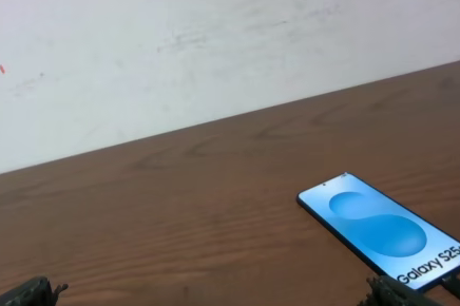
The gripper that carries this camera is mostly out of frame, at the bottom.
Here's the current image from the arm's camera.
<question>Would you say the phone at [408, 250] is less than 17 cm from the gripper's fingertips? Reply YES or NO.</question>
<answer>NO.</answer>
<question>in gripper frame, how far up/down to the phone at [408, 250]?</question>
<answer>Down by 11.3 cm.</answer>
